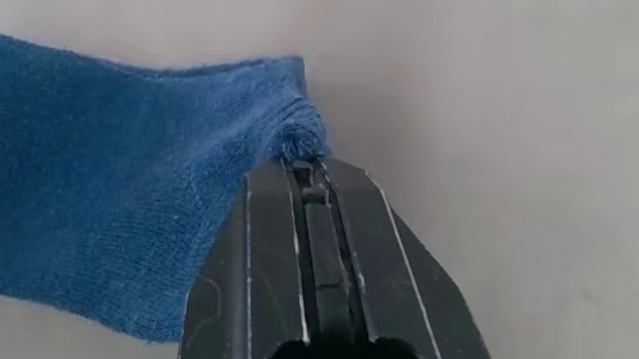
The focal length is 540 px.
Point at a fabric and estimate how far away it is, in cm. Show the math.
Pixel: (68, 180)
Endpoints: (55, 306), (76, 55)
Apparent span = √((76 - 55)² + (306 - 55)²) = 252 px
Actual span ≈ 6.8 cm
Depth = focal length × actual span / apparent span = 540 × 6.8 / 252 = 14.6 cm
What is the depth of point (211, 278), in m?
0.064
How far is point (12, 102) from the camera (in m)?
0.144
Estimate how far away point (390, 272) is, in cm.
6.3
